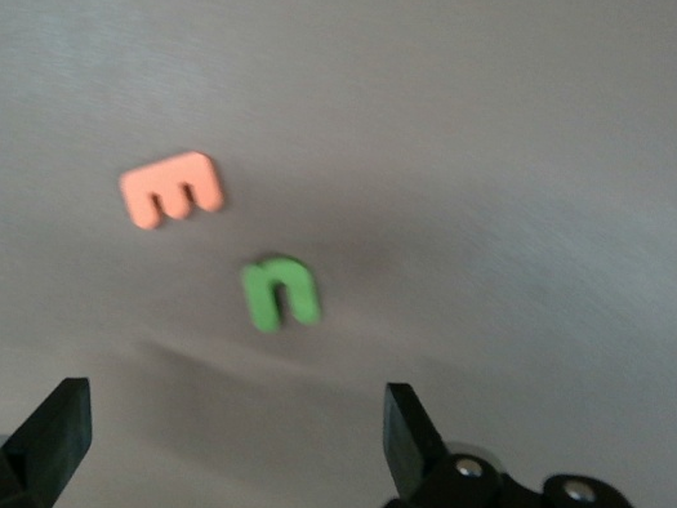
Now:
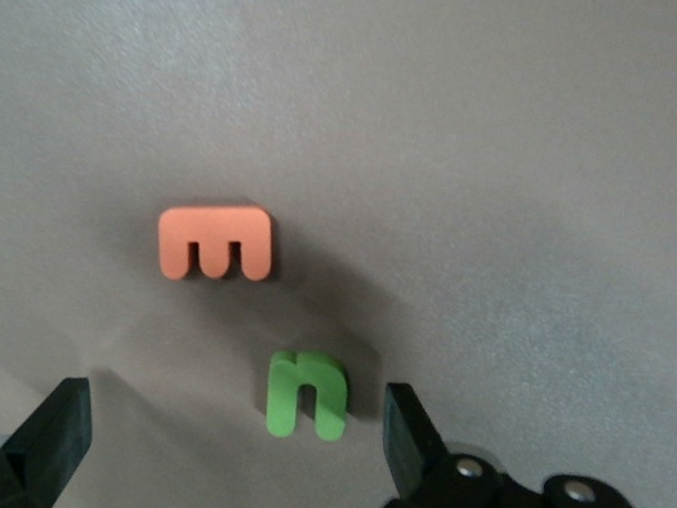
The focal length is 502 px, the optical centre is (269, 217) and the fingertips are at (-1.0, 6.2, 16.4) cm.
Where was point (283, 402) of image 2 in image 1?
[262, 302]
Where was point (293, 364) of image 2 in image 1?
[261, 269]
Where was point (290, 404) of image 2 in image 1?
[268, 302]
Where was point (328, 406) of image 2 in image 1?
[300, 297]
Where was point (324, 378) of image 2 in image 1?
[291, 276]
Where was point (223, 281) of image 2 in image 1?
[188, 220]
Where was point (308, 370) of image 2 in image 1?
[276, 272]
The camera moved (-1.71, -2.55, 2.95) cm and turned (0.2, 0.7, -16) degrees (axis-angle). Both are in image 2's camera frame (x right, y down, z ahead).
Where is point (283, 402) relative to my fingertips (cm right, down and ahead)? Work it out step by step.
In image 1: (262, 302)
Lens distortion: small
Corrected for the turn = (262, 302) rotated by (-0.2, -0.7, 16) degrees = (233, 298)
Disparity in y = 298 - 402 = -104 px
Pixels from centre = 298 - 217 = 81 px
Depth = (focal length · move down - pixels from centre · move ahead) / disparity = (502 · (-2.55) - 81 · 2.95) / (-104) = (-1280.1 - 238.95) / (-104) = -1519.05 / (-104) = 14.6 cm
Right of the camera = (x - centre x) · depth / focal length = (283 - 269) · 14.6 / 502 = 0.4 cm
Down from the camera = (y - centre y) · depth / focal length = (402 - 217) · 14.6 / 502 = 5.4 cm
From the fingertips = (right, down, depth) - fingertips = (0.4, 5.4, 14.6) - (-1.0, 6.2, 16.4) = (1.4, -0.8, -1.8) cm
Is that point where the fingertips would close? yes
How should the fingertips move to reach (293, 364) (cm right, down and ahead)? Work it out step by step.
In image 1: (261, 269)
Lens distortion: small
Corrected for the turn = (261, 269) rotated by (-0.2, -0.7, 16) degrees = (241, 266)
Disparity in y = 266 - 364 = -98 px
Pixels from centre = 266 - 217 = 49 px
Depth = (focal length · move down - pixels from centre · move ahead) / disparity = (502 · (-2.55) - 49 · 2.95) / (-98) = (-1280.1 - 144.55) / (-98) = -1424.65 / (-98) = 14.5 cm
Right of the camera = (x - centre x) · depth / focal length = (293 - 269) · 14.5 / 502 = 0.7 cm
Down from the camera = (y - centre y) · depth / focal length = (364 - 217) · 14.5 / 502 = 4.2 cm
From the fingertips = (right, down, depth) - fingertips = (0.7, 4.2, 14.5) - (-1.0, 6.2, 16.4) = (1.7, -2.0, -1.9) cm
Is that point where the fingertips would close? no
